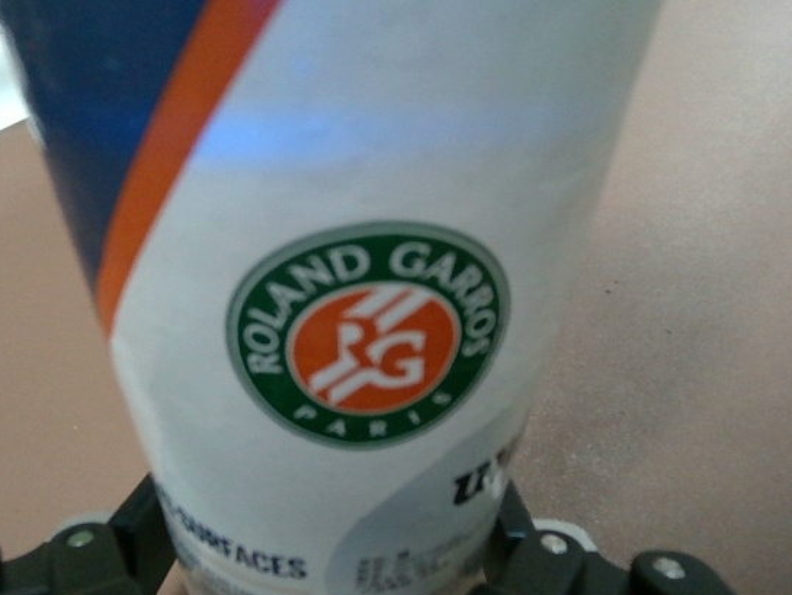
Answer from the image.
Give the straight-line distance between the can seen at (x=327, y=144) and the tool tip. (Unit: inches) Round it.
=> Roughly 5 in
